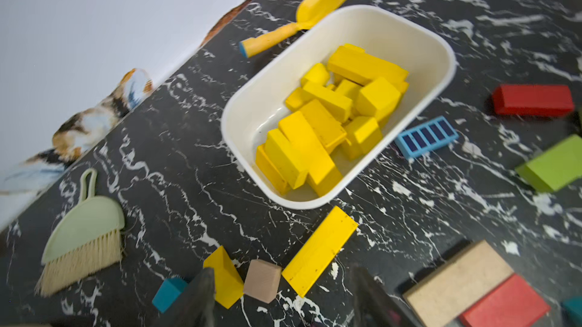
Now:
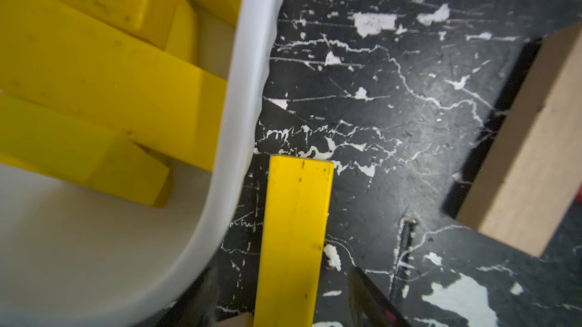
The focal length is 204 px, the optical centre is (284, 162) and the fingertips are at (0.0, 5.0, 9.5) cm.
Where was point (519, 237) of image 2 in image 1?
[426, 315]
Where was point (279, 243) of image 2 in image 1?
[317, 240]
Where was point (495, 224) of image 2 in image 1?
[416, 300]
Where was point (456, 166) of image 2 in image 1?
[413, 269]
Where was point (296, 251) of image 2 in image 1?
[323, 249]
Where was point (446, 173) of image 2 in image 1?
[406, 269]
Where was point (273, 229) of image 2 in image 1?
[318, 233]
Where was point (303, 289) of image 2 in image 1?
[316, 266]
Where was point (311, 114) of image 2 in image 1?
[358, 204]
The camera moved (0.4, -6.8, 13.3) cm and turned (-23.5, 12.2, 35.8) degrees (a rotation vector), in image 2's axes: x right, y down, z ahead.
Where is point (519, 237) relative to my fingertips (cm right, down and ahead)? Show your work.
Same point in image 1: (426, 315)
Lens distortion: small
With the camera's turn undone = (426, 315) rotated by (23.5, -12.2, -35.8) degrees = (385, 134)
Shift in x = 385 - 519 = -134 px
Pixels from centre = 385 - 284 = 101 px
Depth = (focal length * move right - pixels from centre * move ahead) / shift = (204 * 0.4 - 101 * 13.3) / (-134) = (81.6 - 1343.3) / (-134) = -1261.7 / (-134) = 9.4 cm
Right of the camera ~ 10.9 cm
Down from the camera ~ 3.2 cm
From the fingertips = (right, down, depth) - fingertips = (10.9, 3.2, 9.4) - (0.0, 5.0, 9.5) = (10.9, -1.8, -0.1) cm
Between the fingers? no
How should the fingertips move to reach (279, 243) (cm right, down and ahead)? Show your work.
Same point in image 1: (317, 240)
Lens distortion: small
With the camera's turn undone = (317, 240) rotated by (23.5, -12.2, -35.8) degrees = (287, 138)
Shift in y = 138 - 243 = -105 px
Pixels from centre = 138 - 162 = -24 px
Depth = (focal length * move down - pixels from centre * move ahead) / shift = (204 * (-6.8) - (-24) * 13.3) / (-105) = (-1387.2 - (-319.2)) / (-105) = -1068 / (-105) = 10.2 cm
Right of the camera ~ -0.3 cm
Down from the camera ~ 3.8 cm
From the fingertips = (right, down, depth) - fingertips = (-0.3, 3.8, 10.2) - (0.0, 5.0, 9.5) = (-0.3, -1.2, 0.7) cm
Between the fingers? maybe
